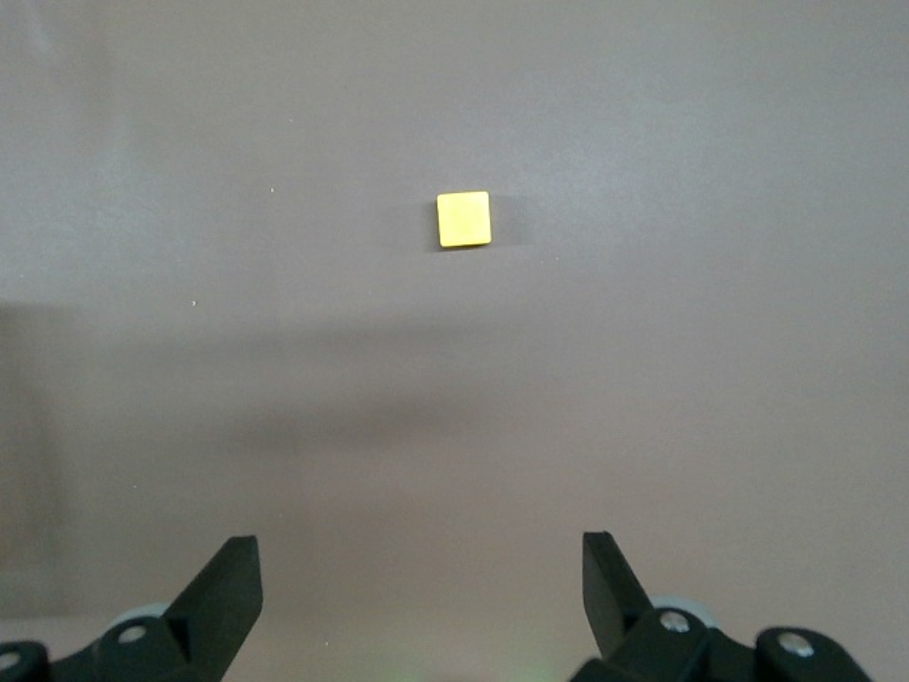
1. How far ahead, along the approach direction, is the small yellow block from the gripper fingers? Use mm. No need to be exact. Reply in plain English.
Approx. 396 mm.
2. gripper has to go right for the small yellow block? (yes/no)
Yes.
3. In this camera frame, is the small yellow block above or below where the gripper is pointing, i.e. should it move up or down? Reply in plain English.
It's up.
